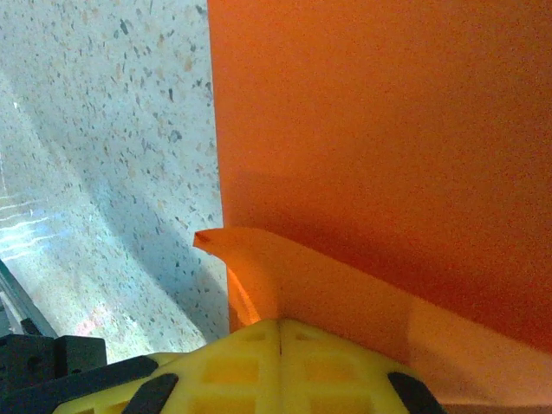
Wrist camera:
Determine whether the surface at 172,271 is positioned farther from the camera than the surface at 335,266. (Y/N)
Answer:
Y
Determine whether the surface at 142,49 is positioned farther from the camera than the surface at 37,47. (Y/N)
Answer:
N
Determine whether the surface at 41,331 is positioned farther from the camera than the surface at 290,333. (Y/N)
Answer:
Y
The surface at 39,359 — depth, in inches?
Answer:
Its depth is about 4.9 inches.
